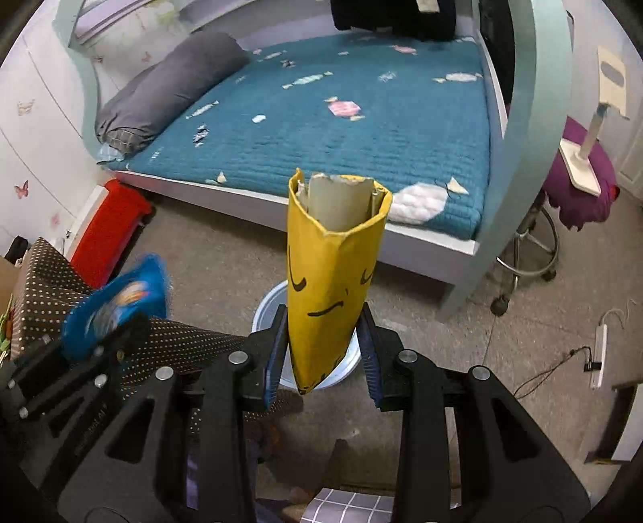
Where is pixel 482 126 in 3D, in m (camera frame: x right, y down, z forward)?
(0.330, -0.252, 0.393)

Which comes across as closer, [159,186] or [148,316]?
[148,316]

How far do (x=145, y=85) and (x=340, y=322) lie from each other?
1.381 m

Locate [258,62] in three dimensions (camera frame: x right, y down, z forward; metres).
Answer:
(-0.358, -1.008, 1.047)

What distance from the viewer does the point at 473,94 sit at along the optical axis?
1.503 ft

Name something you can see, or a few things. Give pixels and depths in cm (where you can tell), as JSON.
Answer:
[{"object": "bin", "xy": [269, 306]}, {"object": "blue snack wrapper", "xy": [117, 306]}, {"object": "yellow paper bag", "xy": [334, 282], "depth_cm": 7.4}, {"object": "white power strip", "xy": [599, 354]}, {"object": "floor", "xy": [462, 342], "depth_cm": 59.7}, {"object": "stool", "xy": [579, 193]}]

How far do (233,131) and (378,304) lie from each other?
26.38 inches

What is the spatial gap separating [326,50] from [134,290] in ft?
3.899

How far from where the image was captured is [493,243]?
0.871 feet

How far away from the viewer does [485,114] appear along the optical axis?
0.411 metres

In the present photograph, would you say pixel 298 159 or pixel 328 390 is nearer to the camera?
pixel 298 159

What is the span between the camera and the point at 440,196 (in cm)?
33.2

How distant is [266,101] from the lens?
692mm

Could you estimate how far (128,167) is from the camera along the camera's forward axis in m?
0.860

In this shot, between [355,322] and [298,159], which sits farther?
[298,159]

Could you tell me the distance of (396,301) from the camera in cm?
71.3

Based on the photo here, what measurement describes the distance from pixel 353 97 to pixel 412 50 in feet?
1.563

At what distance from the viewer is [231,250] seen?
0.969 meters
